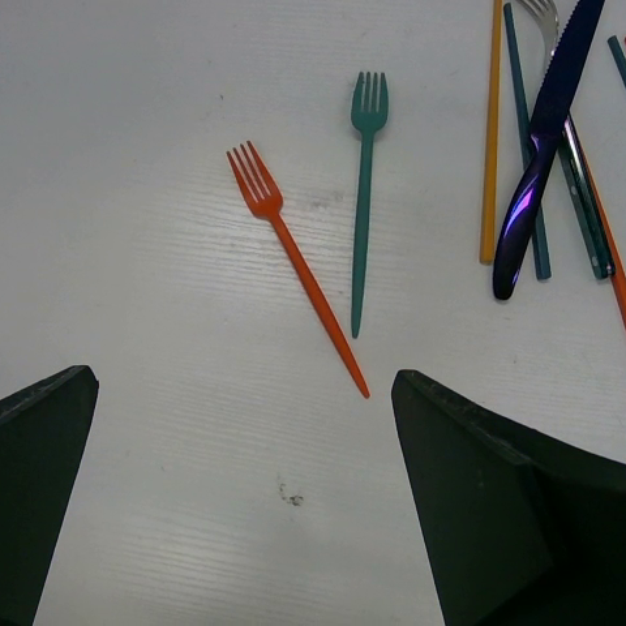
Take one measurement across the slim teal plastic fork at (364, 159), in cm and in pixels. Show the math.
Real size ≈ 14.3 cm
Opposite edges: (352, 287), (373, 73)
Apparent size = √((373 - 352)² + (287 - 73)²) = 215 px
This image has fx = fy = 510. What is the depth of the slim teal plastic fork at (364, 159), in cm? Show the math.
Depth = focal length · real size / apparent size = 510 · 14.3 / 215 = 33.9 cm
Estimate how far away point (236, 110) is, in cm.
34.2
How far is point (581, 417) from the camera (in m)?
0.294
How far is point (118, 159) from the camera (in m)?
0.345
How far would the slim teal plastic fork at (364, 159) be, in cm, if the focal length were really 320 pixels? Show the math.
Depth = focal length · real size / apparent size = 320 · 14.3 / 215 = 21.3 cm
